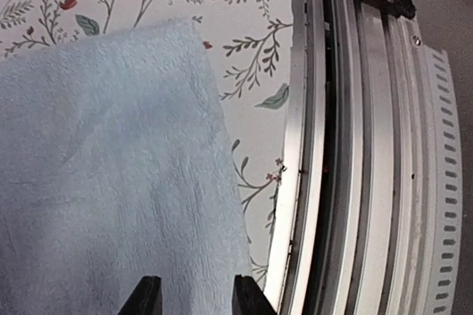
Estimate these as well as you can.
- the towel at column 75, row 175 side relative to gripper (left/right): left
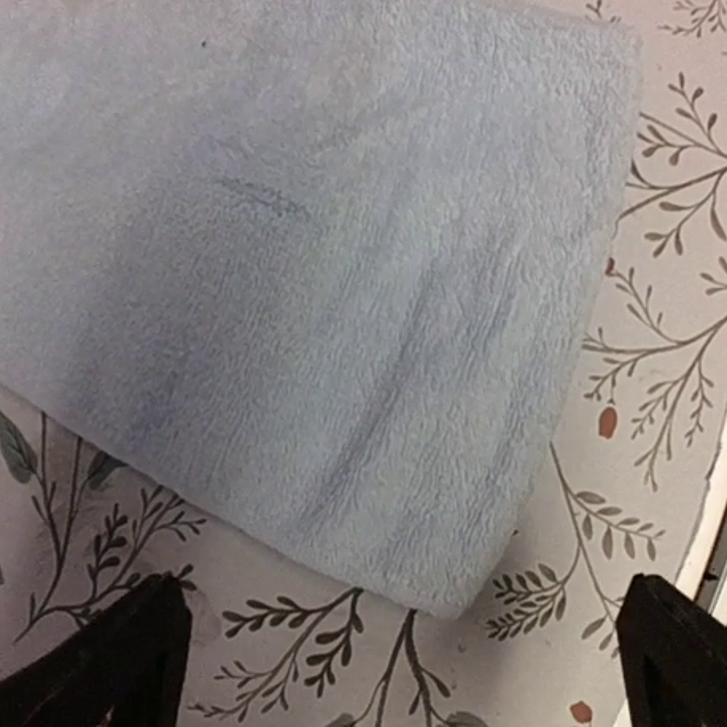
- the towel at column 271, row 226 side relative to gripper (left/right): left
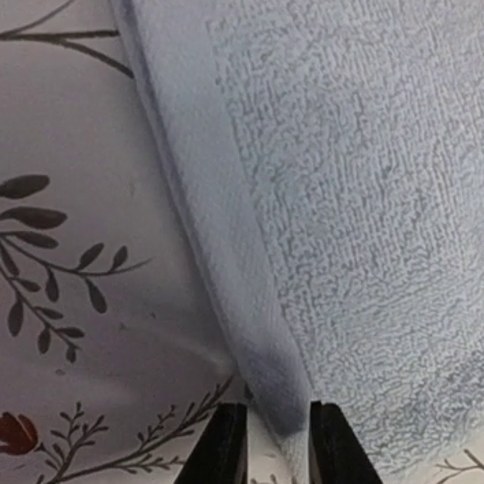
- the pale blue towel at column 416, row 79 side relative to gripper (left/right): right
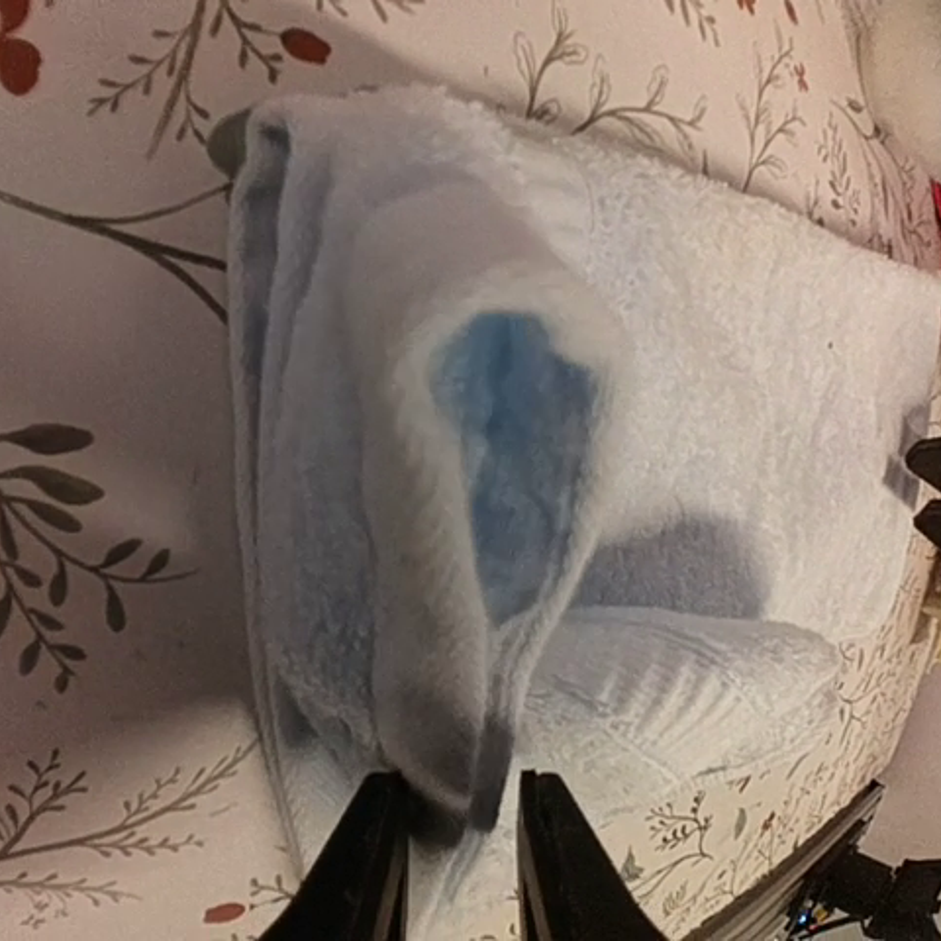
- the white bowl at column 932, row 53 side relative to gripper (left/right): right
